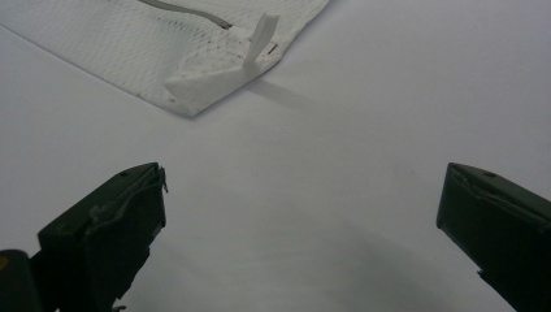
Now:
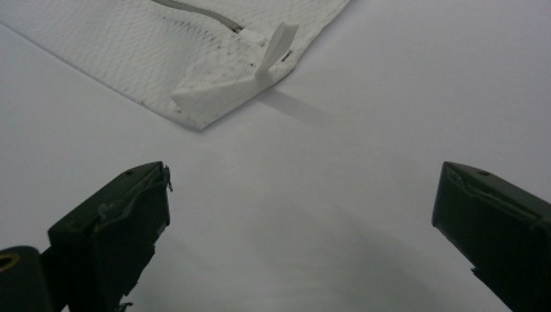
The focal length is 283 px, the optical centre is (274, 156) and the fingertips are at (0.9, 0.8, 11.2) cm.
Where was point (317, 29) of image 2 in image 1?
[301, 25]
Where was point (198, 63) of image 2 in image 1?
[190, 56]
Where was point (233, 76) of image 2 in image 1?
[222, 66]
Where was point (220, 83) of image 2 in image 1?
[210, 72]
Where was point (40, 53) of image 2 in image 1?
[43, 54]
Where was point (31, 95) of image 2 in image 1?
[34, 92]
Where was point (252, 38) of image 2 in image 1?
[241, 34]
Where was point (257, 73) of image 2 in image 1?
[245, 63]
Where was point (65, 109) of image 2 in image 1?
[66, 103]
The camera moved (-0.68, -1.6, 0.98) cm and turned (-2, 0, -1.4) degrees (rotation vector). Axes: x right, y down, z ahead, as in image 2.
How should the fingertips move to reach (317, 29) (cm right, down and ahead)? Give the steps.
Match in image 1: (301, 25)
Lens distortion: small, but the point shifts too little to triangulate reliably
Depth ~ 19.1 cm
Right of the camera = (x - centre x) * depth / focal length = (317 - 274) * 19.1 / 283 = 2.9 cm
Down from the camera = (y - centre y) * depth / focal length = (29 - 156) * 19.1 / 283 = -8.6 cm
Offset = (right, down, depth) - fingertips = (2.9, -8.6, 19.1) - (0.9, 0.8, 11.2) = (2.0, -9.4, 7.9) cm
Between the fingers? no
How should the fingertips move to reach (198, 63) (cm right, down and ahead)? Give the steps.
Match in image 1: (190, 56)
Lens distortion: small
Without the rotation = (190, 56) rotated by (2, 0, 1.4) degrees = (192, 43)
Disparity in y = 43 - 63 = -20 px
Pixels from centre = 43 - 156 = -113 px
Depth = (focal length * move down - pixels from centre * move ahead) / disparity = (283 * (-1.6) - (-113) * 0.98) / (-20) = (-452.8 - (-110.74)) / (-20) = -342.06 / (-20) = 17.1 cm
Right of the camera = (x - centre x) * depth / focal length = (198 - 274) * 17.1 / 283 = -4.6 cm
Down from the camera = (y - centre y) * depth / focal length = (63 - 156) * 17.1 / 283 = -5.6 cm
Offset = (right, down, depth) - fingertips = (-4.6, -5.6, 17.1) - (0.9, 0.8, 11.2) = (-5.5, -6.4, 5.9) cm
Between the fingers? no
